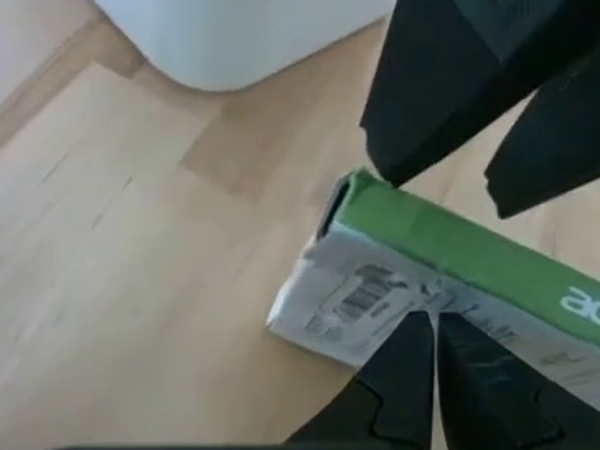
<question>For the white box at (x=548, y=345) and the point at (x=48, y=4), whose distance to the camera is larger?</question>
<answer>point at (x=48, y=4)</answer>
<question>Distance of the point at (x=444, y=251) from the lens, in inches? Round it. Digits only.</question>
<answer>4</answer>
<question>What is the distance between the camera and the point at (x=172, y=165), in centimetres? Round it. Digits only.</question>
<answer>19</answer>
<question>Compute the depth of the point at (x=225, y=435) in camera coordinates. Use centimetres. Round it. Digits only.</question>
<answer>15</answer>
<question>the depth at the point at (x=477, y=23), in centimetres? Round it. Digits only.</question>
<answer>7</answer>
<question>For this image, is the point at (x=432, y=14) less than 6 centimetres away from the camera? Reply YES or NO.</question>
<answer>NO.</answer>
